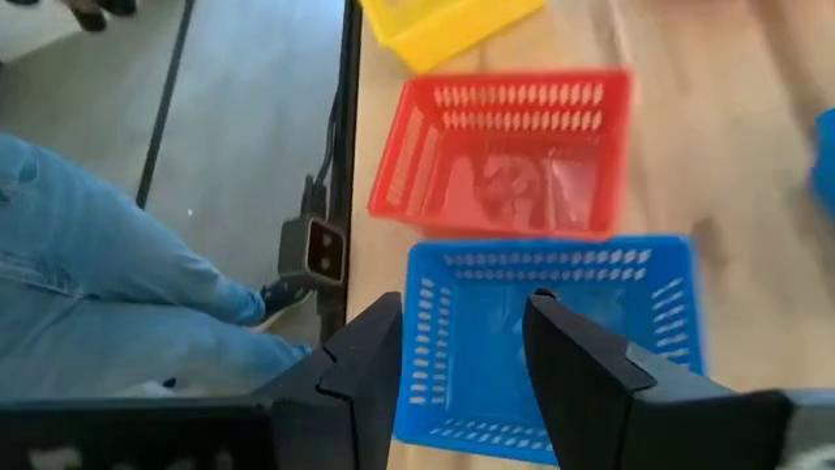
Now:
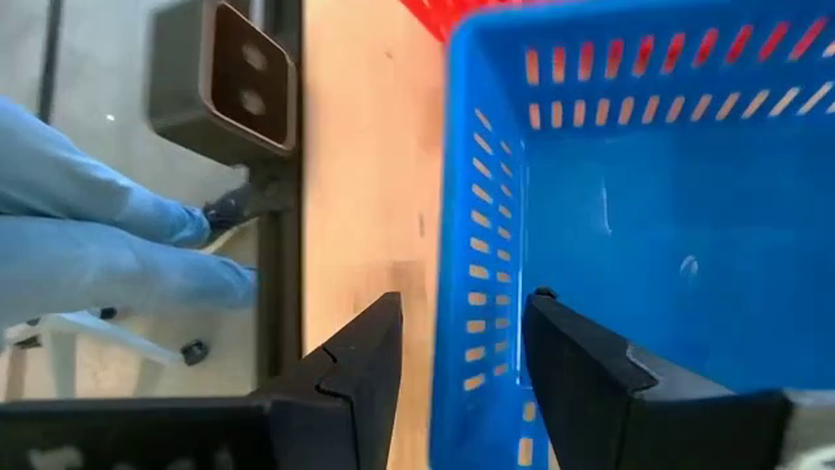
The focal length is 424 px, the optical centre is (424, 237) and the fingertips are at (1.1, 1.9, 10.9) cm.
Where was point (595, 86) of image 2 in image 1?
[486, 264]
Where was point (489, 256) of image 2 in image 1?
[430, 344]
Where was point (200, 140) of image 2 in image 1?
[300, 281]
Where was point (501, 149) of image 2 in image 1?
[439, 292]
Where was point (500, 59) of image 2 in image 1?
[435, 258]
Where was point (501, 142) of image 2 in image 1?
[441, 288]
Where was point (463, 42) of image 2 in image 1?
[417, 256]
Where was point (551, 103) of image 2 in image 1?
[467, 271]
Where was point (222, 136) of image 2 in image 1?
[311, 280]
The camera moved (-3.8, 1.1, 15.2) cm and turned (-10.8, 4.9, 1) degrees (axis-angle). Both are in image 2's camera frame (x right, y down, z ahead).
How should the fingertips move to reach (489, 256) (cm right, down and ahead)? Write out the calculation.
Match in image 1: (430, 344)
Lens distortion: small
Without the rotation = (430, 344) rotated by (10.8, -4.9, -1) degrees = (395, 262)
Shift in x = 395 − 489 = -94 px
Pixels from centre = 395 − 424 = -29 px
Depth = (focal length × move right − pixels from centre × move ahead) ÷ shift = (424 × (-3.8) − (-29) × 15.2) ÷ (-94) = (-1611.2 − (-440.8)) ÷ (-94) = -1170.4 ÷ (-94) = 12.5 cm
Right of the camera = (x − centre x) × depth ÷ focal length = (489 − 424) × 12.5 ÷ 424 = 1.9 cm
Down from the camera = (y − centre y) × depth ÷ focal length = (256 − 237) × 12.5 ÷ 424 = 0.6 cm
From the fingertips = (right, down, depth) − fingertips = (1.9, 0.6, 12.5) − (1.1, 1.9, 10.9) = (0.8, -1.3, 1.6) cm
Would closing now pinch that exact spot? no
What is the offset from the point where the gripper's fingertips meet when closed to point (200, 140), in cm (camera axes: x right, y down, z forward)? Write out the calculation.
Match in image 1: (300, 281)
Lens distortion: small
Without the rotation = (300, 281) rotated by (10.8, -4.9, -1) degrees = (260, 203)
Shift in y = 203 − 140 = 63 px
Pixels from centre = 203 − 237 = -34 px
Depth = (focal length × move down − pixels from centre × move ahead) ÷ shift = (424 × 1.1 − (-34) × 15.2) ÷ 63 = (466.4 − (-516.8)) ÷ 63 = 983.2 ÷ 63 = 15.6 cm
Right of the camera = (x − centre x) × depth ÷ focal length = (200 − 424) × 15.6 ÷ 424 = -8.2 cm
Down from the camera = (y − centre y) × depth ÷ focal length = (140 − 237) × 15.6 ÷ 424 = -3.6 cm
From the fingertips = (right, down, depth) − fingertips = (-8.2, -3.6, 15.6) − (1.1, 1.9, 10.9) = (-9.3, -5.5, 4.7) cm
Would closing now pinch that exact spot? no
